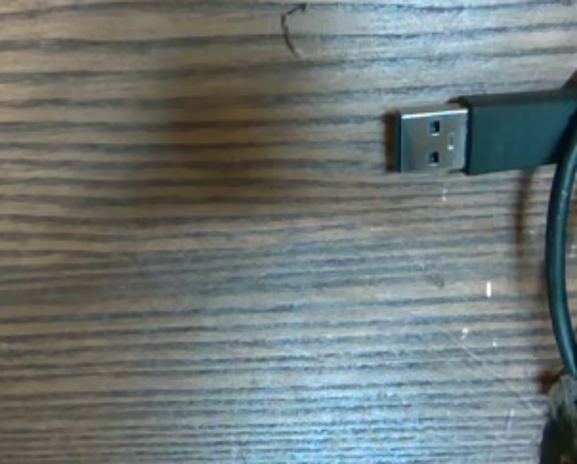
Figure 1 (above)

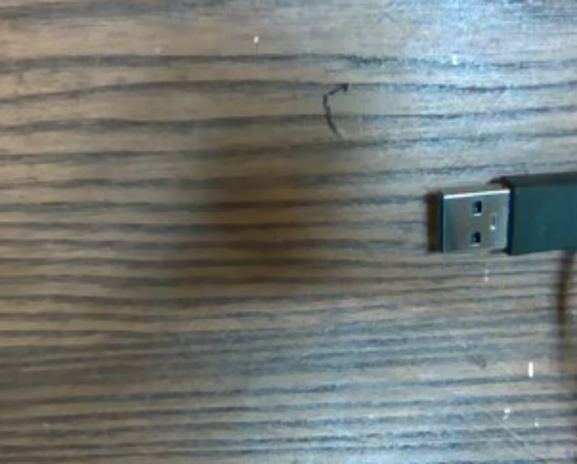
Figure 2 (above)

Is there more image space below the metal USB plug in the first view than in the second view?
yes
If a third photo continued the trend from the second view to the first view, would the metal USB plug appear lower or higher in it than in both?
higher
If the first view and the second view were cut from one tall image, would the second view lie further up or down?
up
